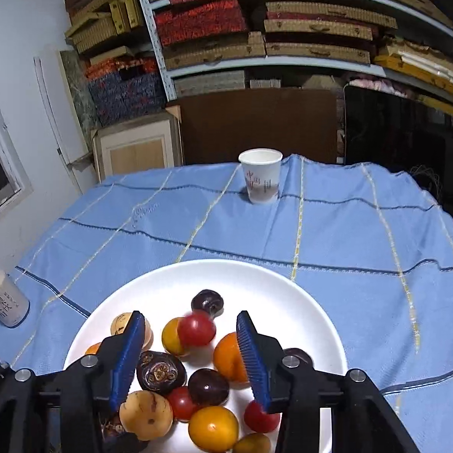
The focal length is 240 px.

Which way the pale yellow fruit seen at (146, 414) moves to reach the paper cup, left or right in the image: right.
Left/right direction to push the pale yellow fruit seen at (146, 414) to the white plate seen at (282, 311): right.
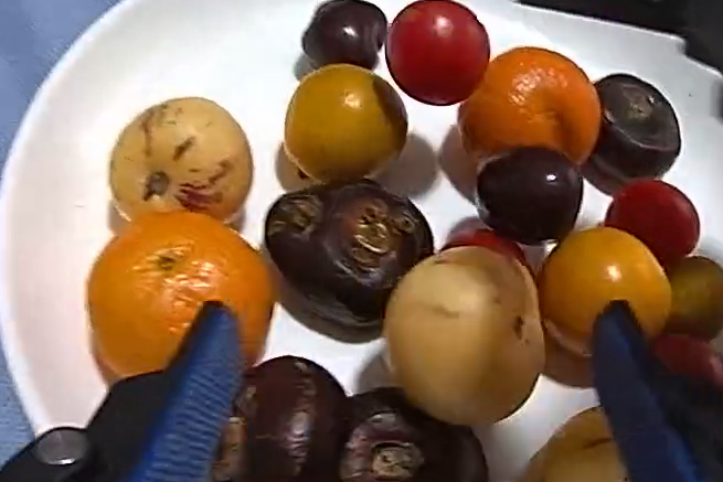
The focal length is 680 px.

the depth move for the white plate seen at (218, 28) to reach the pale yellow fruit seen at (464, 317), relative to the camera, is closer
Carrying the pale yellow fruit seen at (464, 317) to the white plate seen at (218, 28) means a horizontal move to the left in the frame.
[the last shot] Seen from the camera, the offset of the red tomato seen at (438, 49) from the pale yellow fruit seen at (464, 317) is 3 mm to the left, 65 mm up and 56 mm forward.
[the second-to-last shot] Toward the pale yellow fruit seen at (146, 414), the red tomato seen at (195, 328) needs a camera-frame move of 34 mm to the left, 58 mm down and 33 mm back.
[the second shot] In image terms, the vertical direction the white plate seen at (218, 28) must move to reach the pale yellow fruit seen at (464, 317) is down.
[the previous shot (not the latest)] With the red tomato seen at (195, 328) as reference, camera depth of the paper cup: farther.
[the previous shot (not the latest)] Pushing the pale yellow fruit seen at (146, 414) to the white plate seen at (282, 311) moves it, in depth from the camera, farther
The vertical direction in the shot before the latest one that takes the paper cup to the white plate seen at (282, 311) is down.
